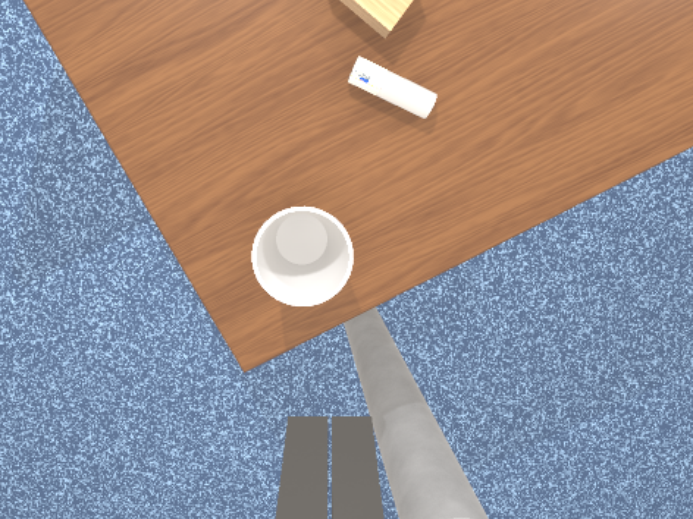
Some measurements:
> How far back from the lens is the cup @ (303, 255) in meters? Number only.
0.5
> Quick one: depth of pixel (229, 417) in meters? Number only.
1.4
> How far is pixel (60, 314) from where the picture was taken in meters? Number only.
1.4
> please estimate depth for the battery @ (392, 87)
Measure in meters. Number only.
0.4
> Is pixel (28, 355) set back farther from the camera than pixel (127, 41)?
yep
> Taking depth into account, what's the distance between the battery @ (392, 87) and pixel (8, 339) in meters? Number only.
1.3
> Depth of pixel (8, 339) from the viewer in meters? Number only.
1.3
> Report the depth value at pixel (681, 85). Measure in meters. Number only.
0.5
